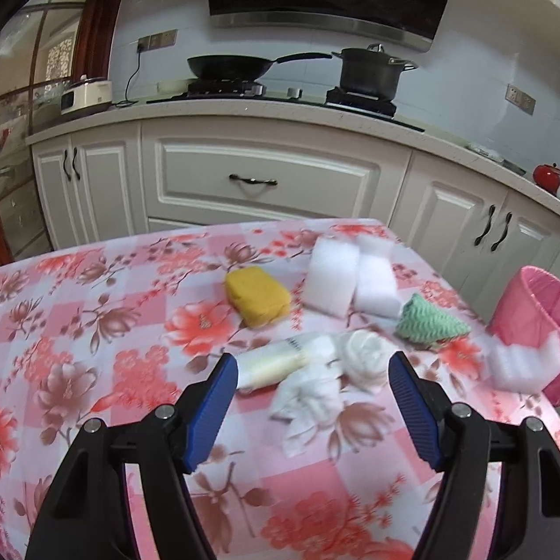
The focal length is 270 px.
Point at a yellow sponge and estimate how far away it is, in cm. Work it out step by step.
Pixel: (257, 297)
Opposite edges: (235, 309), (278, 280)
Span in pixels = sqrt((278 - 235)**2 + (309 - 280)**2) = 52 px
True span ~ 5.4 cm
Distance from the camera = focal length * true span / span in pixels = 270 * 5.4 / 52 = 28.0 cm
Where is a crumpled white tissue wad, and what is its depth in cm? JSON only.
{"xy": [366, 351], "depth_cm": 22.0}
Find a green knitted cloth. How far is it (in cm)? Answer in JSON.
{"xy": [430, 323], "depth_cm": 26.1}
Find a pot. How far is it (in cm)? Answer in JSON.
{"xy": [373, 70], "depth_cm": 59.6}
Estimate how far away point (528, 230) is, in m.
0.606
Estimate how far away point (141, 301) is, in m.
0.263
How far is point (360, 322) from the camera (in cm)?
30.1
